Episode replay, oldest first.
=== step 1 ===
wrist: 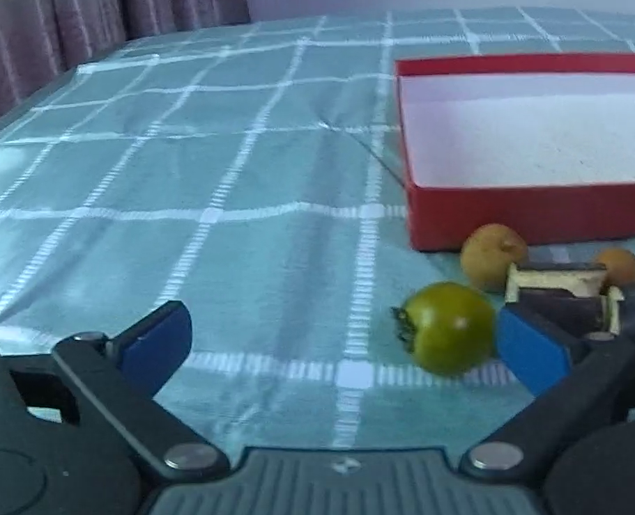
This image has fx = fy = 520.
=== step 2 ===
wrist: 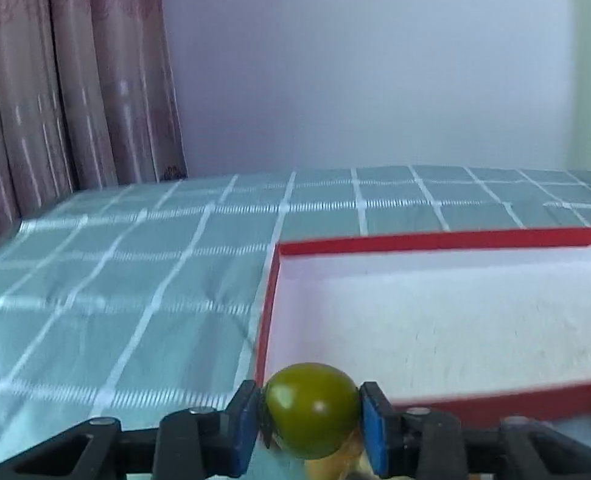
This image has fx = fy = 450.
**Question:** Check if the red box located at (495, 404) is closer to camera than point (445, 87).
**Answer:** Yes.

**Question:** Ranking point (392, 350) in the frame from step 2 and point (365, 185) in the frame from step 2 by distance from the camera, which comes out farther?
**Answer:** point (365, 185) in the frame from step 2

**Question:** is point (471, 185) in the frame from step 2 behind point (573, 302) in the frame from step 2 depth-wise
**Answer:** Yes.

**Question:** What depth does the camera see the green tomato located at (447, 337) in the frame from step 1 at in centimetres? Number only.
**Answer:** 16.5

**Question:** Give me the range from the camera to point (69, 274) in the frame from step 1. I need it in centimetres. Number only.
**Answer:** 25.0

